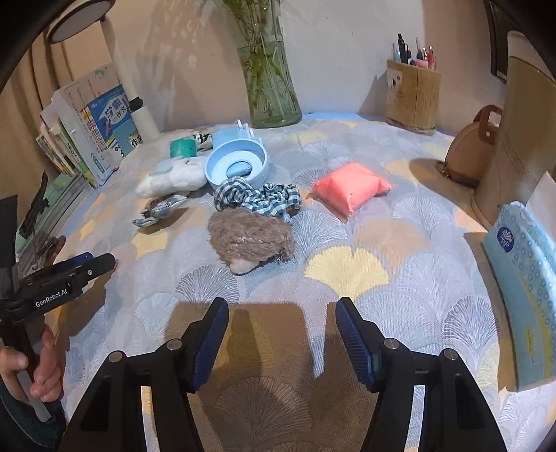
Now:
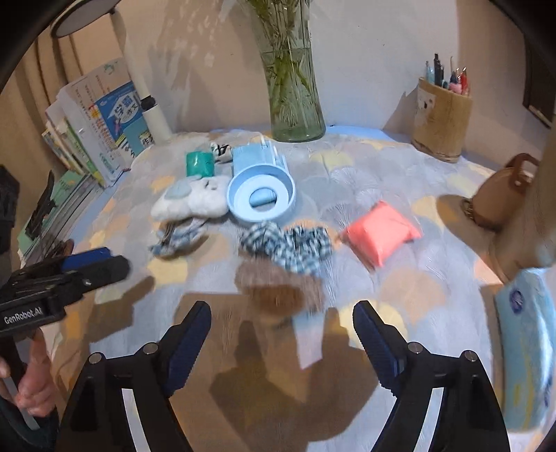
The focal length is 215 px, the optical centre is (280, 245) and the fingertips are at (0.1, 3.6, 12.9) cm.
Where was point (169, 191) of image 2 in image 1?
[153, 169]
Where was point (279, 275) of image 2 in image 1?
[246, 217]
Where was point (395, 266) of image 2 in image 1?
[369, 216]
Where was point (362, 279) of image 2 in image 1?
[335, 228]
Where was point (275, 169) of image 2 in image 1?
[250, 143]
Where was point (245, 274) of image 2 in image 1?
[214, 220]
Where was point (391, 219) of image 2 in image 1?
[359, 171]
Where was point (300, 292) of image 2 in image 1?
[267, 233]
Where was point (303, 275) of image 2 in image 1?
[269, 215]
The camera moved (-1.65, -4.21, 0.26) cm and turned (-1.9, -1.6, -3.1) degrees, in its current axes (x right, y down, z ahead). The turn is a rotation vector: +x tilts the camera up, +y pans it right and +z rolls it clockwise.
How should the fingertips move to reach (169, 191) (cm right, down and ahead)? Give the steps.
In image 1: (153, 169)
Lens distortion: too large to triangulate
Estimated depth ≈ 19.8 cm
Right of the camera ≈ -11.5 cm
Down from the camera ≈ -5.7 cm
From the fingertips = (right, down, depth) − fingertips = (-11.5, -5.7, 19.8) − (0.1, 3.6, 12.9) = (-11.6, -9.3, 6.9) cm
Between the fingers? no
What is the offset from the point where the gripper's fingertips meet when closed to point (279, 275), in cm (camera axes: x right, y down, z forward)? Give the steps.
In image 1: (246, 217)
Lens distortion: small
Corrected for the turn = (246, 217) rotated by (1.9, 1.6, 3.1) degrees = (254, 208)
Disparity in y = 208 − 275 = -67 px
Pixels from centre = 208 − 245 = -37 px
Depth = (focal length × move down − pixels from centre × move ahead) ÷ disparity = (215 × (-4.21) − (-37) × 0.26) ÷ (-67) = (-905.15 − (-9.62)) ÷ (-67) = -895.53 ÷ (-67) = 13.4 cm
Right of the camera = (x − centre x) × depth ÷ focal length = (279 − 280) × 13.4 ÷ 215 = -0.1 cm
Down from the camera = (y − centre y) × depth ÷ focal length = (275 − 245) × 13.4 ÷ 215 = 1.9 cm
From the fingertips = (right, down, depth) − fingertips = (-0.1, 1.9, 13.4) − (0.1, 3.6, 12.9) = (-0.2, -1.7, 0.5) cm
Between the fingers? maybe
